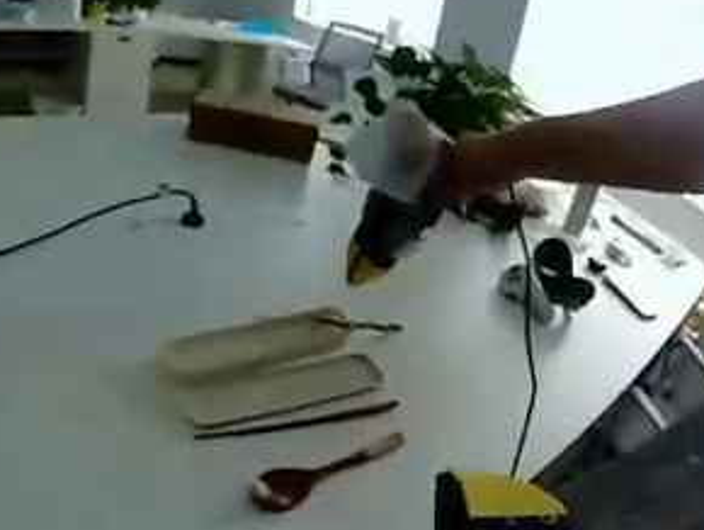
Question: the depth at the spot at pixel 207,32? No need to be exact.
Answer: Approximately 127 in.

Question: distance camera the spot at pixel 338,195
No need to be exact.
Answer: Approximately 41 in.

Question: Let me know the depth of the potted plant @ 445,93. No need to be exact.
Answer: Approximately 45 in.

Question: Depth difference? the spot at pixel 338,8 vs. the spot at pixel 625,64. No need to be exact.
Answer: Approximately 65 in.

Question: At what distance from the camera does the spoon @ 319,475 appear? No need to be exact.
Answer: Approximately 18 in.

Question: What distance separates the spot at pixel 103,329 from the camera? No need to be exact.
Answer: Approximately 21 in.

